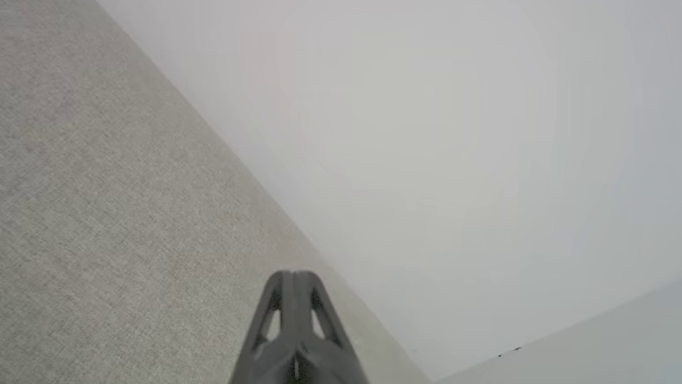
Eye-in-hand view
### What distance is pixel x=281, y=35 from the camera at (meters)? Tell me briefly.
Maybe 0.560 metres.

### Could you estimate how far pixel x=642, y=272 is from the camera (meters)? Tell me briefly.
Depth: 0.765 metres.

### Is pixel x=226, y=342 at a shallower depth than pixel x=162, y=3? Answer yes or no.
yes

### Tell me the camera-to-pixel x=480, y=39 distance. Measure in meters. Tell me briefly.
The depth is 0.570 metres.

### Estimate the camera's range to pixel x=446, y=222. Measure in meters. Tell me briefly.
I'd say 0.704 metres.

